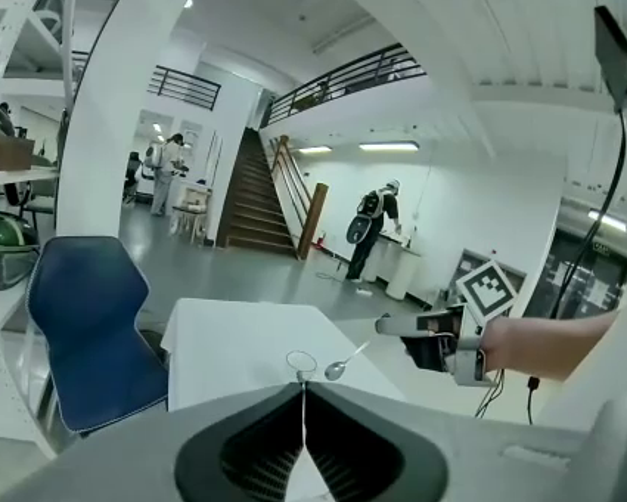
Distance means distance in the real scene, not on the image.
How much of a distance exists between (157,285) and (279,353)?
1451 mm

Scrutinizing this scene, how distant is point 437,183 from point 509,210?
3.914 ft

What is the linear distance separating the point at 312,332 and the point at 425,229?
10.410ft

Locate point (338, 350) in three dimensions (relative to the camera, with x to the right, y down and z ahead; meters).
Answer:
(0.094, 0.364, 0.764)

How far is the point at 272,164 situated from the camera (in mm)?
5193

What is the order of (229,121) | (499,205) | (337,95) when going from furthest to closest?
(337,95), (229,121), (499,205)

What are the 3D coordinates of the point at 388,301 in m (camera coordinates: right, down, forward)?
(1.043, 0.691, 2.938)

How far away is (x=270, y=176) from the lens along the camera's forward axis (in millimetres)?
4965

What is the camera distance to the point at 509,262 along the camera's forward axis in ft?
7.684

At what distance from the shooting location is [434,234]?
3.240 m

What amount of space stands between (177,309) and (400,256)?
3147 mm

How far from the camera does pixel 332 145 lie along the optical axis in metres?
5.171

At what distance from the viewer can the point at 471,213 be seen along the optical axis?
2854 mm

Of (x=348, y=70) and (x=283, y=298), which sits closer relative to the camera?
(x=283, y=298)

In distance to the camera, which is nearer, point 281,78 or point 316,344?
point 316,344

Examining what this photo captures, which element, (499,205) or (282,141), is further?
(282,141)

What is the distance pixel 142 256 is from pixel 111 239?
1624 millimetres

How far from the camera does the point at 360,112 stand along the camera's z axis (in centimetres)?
321.8

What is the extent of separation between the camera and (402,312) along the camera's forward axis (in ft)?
8.776

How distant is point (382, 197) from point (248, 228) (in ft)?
6.954

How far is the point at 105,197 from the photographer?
2.377 feet

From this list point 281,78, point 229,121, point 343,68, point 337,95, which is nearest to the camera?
point 229,121

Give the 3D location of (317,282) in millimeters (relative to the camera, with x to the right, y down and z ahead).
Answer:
(57, 404, 2820)
